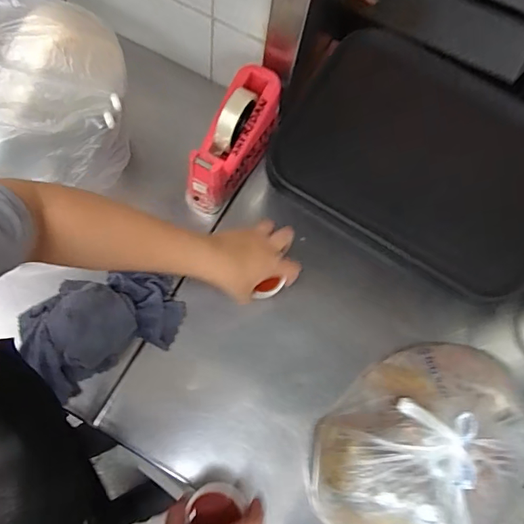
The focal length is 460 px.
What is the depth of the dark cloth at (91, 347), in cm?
66.9
